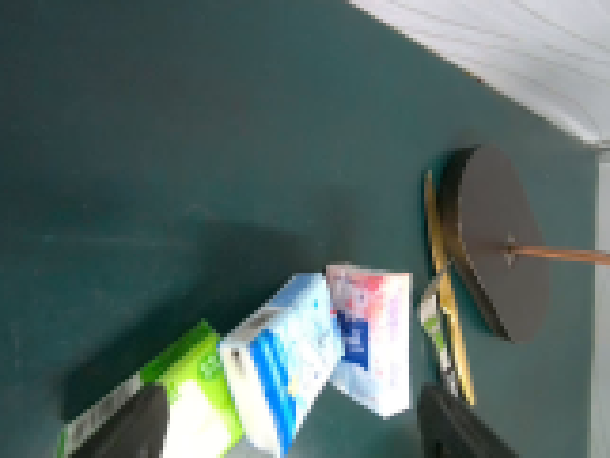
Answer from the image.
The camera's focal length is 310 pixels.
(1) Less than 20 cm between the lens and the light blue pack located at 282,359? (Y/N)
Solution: Y
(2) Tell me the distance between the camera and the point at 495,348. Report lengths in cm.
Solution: about 33.9 cm
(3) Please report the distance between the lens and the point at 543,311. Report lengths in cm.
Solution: about 35.6 cm
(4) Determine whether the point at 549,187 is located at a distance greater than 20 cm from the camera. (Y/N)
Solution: Y
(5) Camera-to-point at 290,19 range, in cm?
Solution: about 19.9 cm
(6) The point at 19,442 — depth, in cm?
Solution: about 12.4 cm
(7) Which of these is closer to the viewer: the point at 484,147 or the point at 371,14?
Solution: the point at 371,14
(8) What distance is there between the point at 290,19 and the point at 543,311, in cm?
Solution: about 38.3 cm
